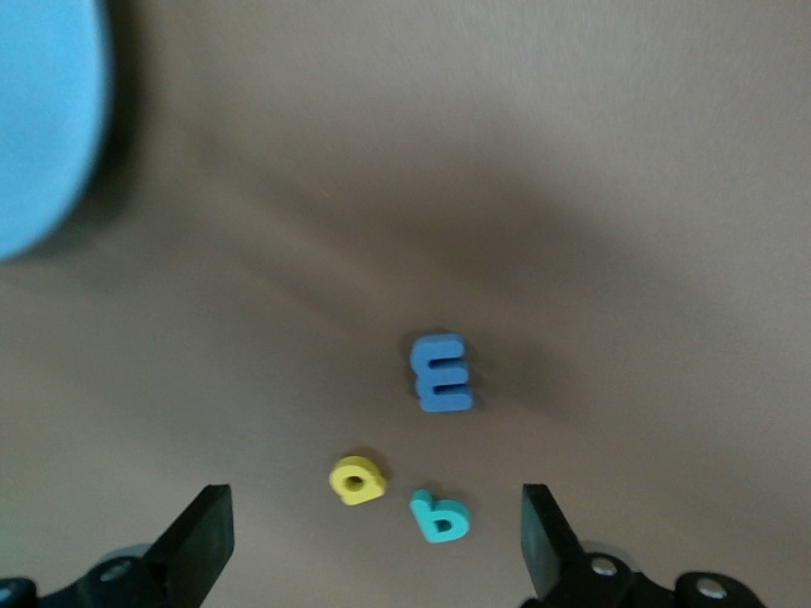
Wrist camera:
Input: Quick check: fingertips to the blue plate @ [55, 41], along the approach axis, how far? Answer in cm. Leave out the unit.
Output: 3.2
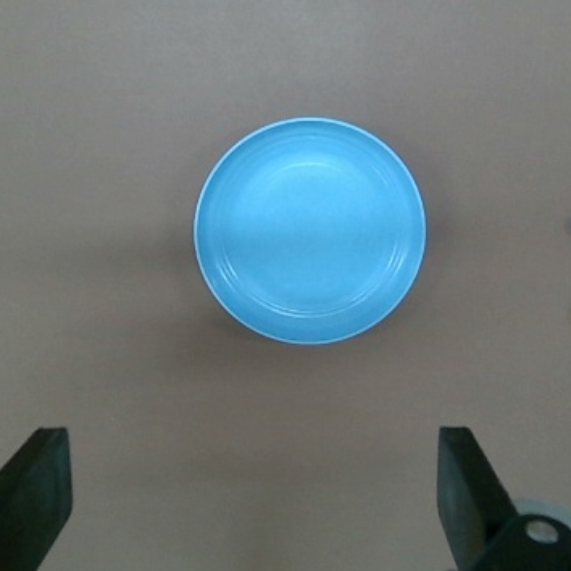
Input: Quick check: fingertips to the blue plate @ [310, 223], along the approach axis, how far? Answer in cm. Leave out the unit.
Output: 39.1
